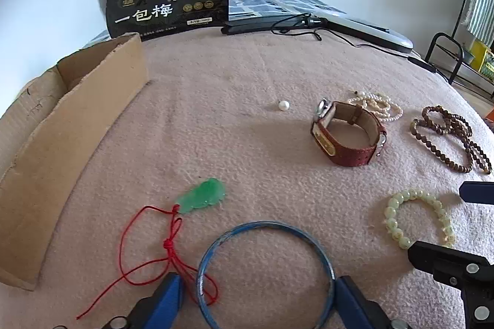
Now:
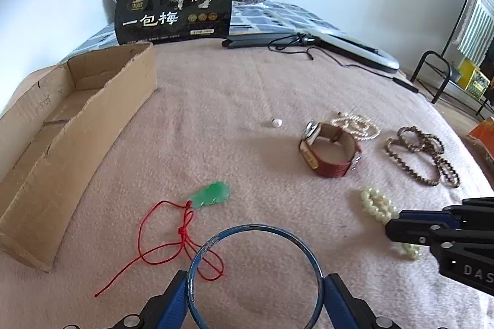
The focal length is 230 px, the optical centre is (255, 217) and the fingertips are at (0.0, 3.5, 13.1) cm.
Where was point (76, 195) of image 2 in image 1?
[56, 204]
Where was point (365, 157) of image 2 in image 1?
[391, 141]
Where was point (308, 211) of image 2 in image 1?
[326, 211]
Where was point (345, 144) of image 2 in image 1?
[366, 126]
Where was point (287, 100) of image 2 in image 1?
[295, 81]
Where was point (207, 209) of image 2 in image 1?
[198, 214]
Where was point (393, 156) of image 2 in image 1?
[421, 139]
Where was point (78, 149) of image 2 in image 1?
[53, 154]
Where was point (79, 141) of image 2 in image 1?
[53, 146]
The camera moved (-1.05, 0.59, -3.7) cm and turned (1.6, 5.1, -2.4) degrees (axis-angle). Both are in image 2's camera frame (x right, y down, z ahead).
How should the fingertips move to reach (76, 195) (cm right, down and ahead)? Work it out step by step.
Match in image 1: (56, 204)
Lens distortion: too large to triangulate
Estimated depth ≈ 14.8 cm
Right of the camera ≈ -15.0 cm
Down from the camera ≈ -1.8 cm
Offset = (right, down, depth) - fingertips = (-15.0, -1.8, 14.8) - (0.0, 3.5, 13.1) = (-15.0, -5.3, 1.7) cm
Between the fingers? no
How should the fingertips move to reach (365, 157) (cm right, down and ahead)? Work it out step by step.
Match in image 1: (391, 141)
Lens distortion: too large to triangulate
Estimated depth ≈ 22.3 cm
Right of the camera ≈ 12.0 cm
Down from the camera ≈ -6.4 cm
Offset = (right, down, depth) - fingertips = (12.0, -6.4, 22.3) - (0.0, 3.5, 13.1) = (12.0, -9.9, 9.2) cm
Between the fingers? no
